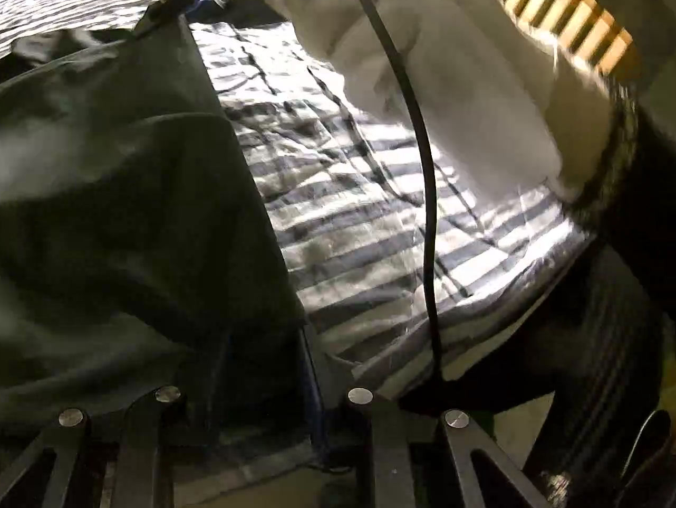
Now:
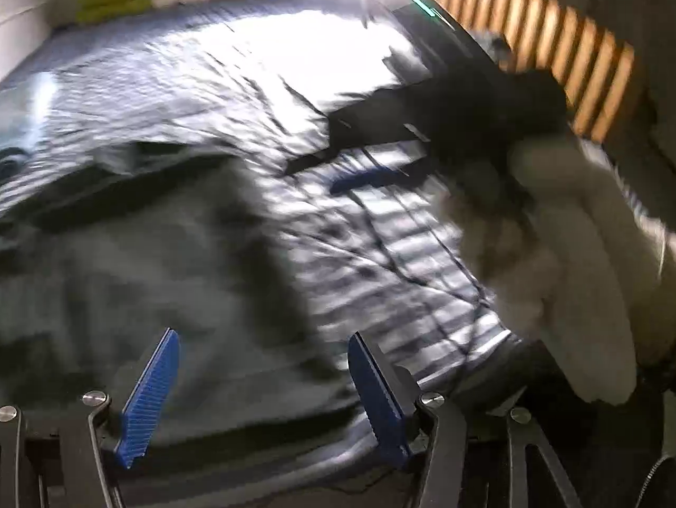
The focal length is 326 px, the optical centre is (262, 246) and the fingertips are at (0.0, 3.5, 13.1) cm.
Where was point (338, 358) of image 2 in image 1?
[303, 294]
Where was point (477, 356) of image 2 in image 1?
[476, 300]
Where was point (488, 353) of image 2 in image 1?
[491, 298]
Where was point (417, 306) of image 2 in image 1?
[410, 230]
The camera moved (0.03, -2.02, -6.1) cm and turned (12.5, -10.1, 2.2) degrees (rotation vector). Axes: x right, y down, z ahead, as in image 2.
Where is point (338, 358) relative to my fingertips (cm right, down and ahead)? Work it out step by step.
Same point in image 1: (303, 294)
Lens distortion: too large to triangulate
Depth ~ 18.9 cm
Right of the camera ~ 4.7 cm
Down from the camera ~ 6.9 cm
From the fingertips = (right, down, depth) - fingertips = (4.7, 6.9, 18.9) - (0.0, 3.5, 13.1) = (4.7, 3.4, 5.8) cm
Would the fingertips close on that exact spot? no
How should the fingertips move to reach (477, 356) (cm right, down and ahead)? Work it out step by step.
Same point in image 1: (476, 300)
Lens distortion: significant, but it mostly cancels in the depth
Corrected for the turn = (476, 300) rotated by (-12.5, 10.1, -2.2) degrees = (594, 381)
Parallax in x = 594 - 477 = 117 px
Pixels from centre = 594 - 262 = 332 px
Depth = (focal length * move right - pixels from centre * move ahead) / parallax = (326 * 0.03 - 332 * (-6.1)) / 117 = (9.78 - (-2025.2)) / 117 = 2034.98 / 117 = 17.4 cm
Right of the camera ~ 14.4 cm
Down from the camera ~ 7.3 cm
From the fingertips = (right, down, depth) - fingertips = (14.4, 7.3, 17.4) - (0.0, 3.5, 13.1) = (14.4, 3.8, 4.3) cm
Would the fingertips close on that exact spot? no
